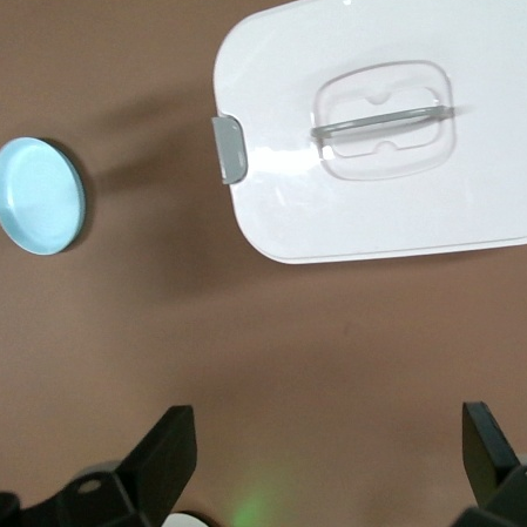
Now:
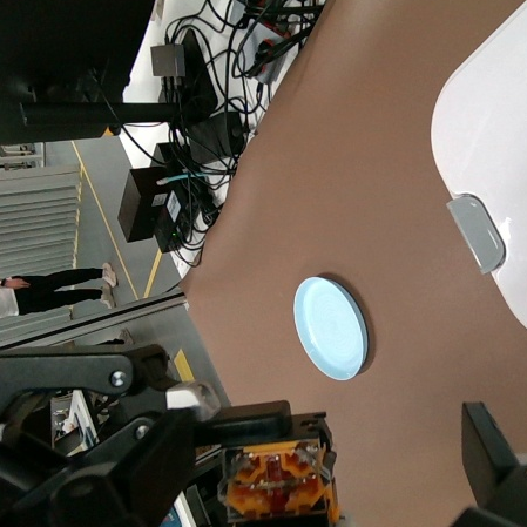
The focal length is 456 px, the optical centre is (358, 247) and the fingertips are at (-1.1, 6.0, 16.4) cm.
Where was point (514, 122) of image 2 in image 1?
[285, 78]
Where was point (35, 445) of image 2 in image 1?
out of view
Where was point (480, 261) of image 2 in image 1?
[225, 173]
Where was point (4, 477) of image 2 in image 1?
out of view
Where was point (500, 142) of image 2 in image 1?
[270, 88]
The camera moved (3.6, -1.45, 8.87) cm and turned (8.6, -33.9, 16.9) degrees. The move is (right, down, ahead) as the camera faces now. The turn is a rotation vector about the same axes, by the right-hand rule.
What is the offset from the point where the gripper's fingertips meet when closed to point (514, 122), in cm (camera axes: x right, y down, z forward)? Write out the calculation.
Match in image 1: (285, 78)
Lens distortion: small, but there's too little parallax to triangulate reliably
Estimated depth ~ 32.1 cm
Right of the camera = (x - centre x) * depth / focal length = (514 - 358) * 32.1 / 456 = 11.0 cm
Down from the camera = (y - centre y) * depth / focal length = (122 - 247) * 32.1 / 456 = -8.8 cm
From the fingertips = (right, down, depth) - fingertips = (11.0, -8.8, 32.1) - (-1.1, 6.0, 16.4) = (12.1, -14.8, 15.7) cm
Between the fingers? no
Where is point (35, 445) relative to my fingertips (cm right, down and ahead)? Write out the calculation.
Match in image 1: out of view, so can't triangulate
Estimated depth ~ 20.3 cm
Right of the camera ~ -14.6 cm
Down from the camera ~ 9.0 cm
From the fingertips = (right, down, depth) - fingertips = (-14.6, 9.0, 20.3) - (-1.1, 6.0, 16.4) = (-13.5, 3.0, 3.9) cm
Between the fingers? no
